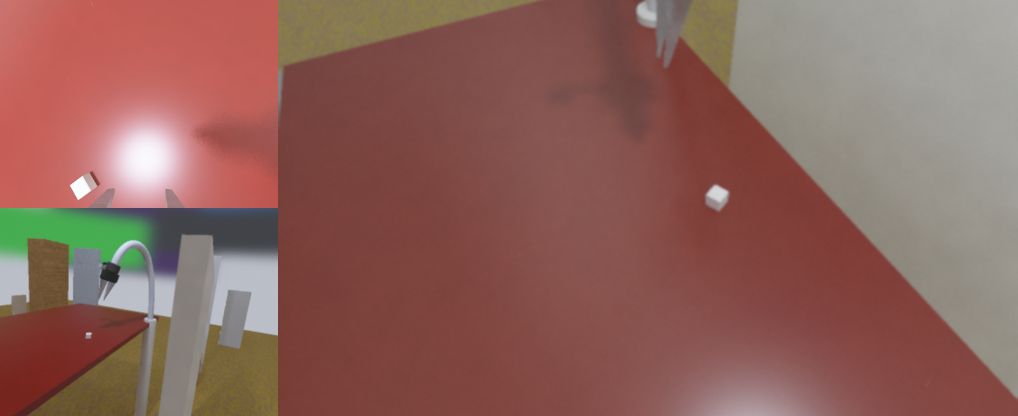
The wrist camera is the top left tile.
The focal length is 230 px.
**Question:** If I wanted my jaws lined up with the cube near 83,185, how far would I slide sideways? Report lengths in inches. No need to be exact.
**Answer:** 4 inches left.

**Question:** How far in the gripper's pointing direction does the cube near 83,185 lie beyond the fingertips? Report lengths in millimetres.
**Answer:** 156 millimetres.

